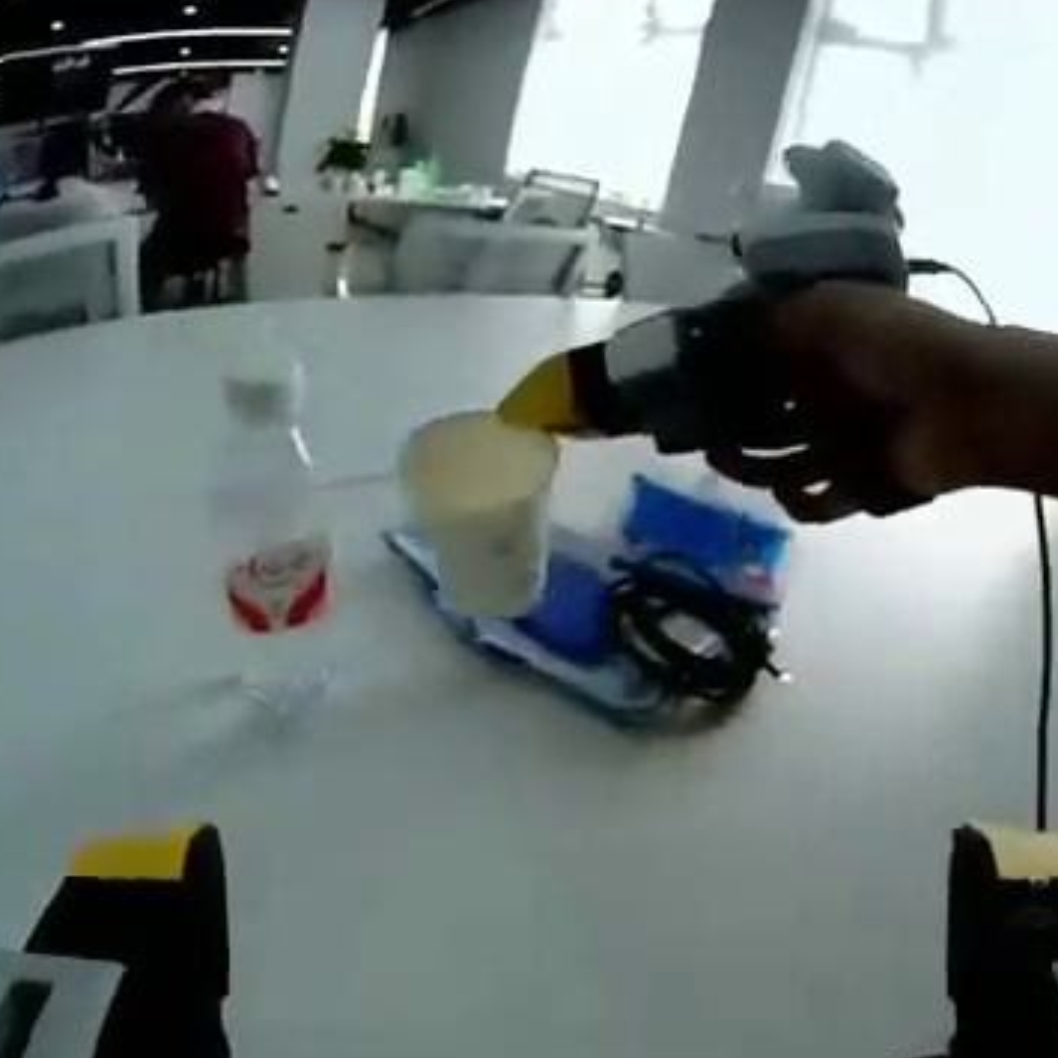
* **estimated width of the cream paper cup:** 6 cm
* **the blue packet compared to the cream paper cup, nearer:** the cream paper cup
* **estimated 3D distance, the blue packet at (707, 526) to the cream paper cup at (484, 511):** 25 cm
